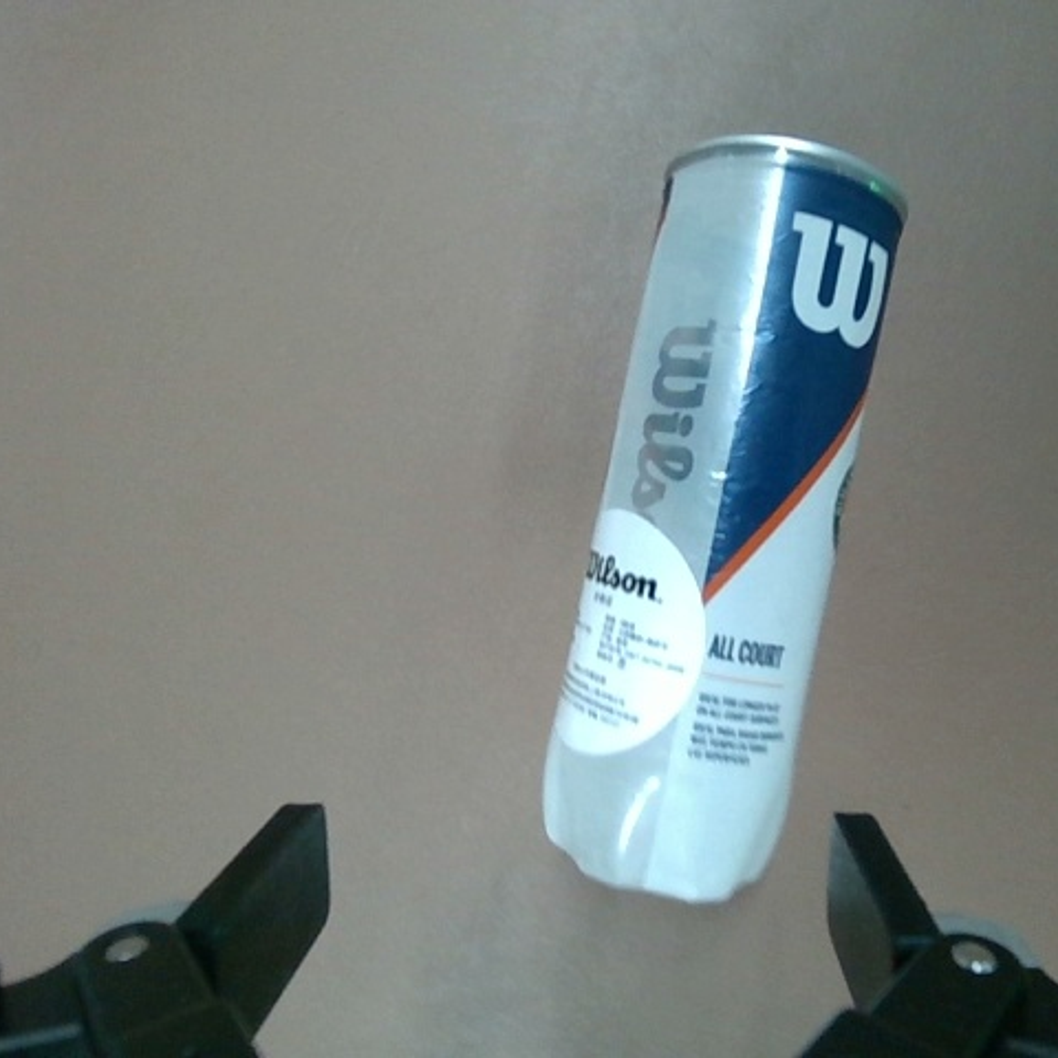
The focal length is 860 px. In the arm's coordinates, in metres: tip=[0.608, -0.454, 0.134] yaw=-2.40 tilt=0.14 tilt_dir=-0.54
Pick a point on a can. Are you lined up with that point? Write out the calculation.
Can: at (666, 776)
Where the gripper would land: (607, 775)
Offset right in the picture ~ 0.016 m
Offset up in the picture ~ 0.000 m
Picture right, in the arm's axes = (cos(yaw), sin(yaw)) = (cos(-2.40), sin(-2.40)) = (-0.737, -0.675)
Picture up, in the arm's axes = (-sin(yaw), cos(yaw)) = (0.675, -0.737)
Move = offset right * picture right + offset up * picture up = 0.016 * (-0.737, -0.675) + 0.000 * (0.675, -0.737) = (-0.012, -0.011) m
Goal = tip + move = (0.608, -0.454) + (-0.012, -0.011) = (0.596, -0.465) m
Distance to move = sqrt((-0.012)**2 + (-0.011)**2) = 0.016 m
Lined up (within 0.02 m)? 0.016 < 0.02, so yes
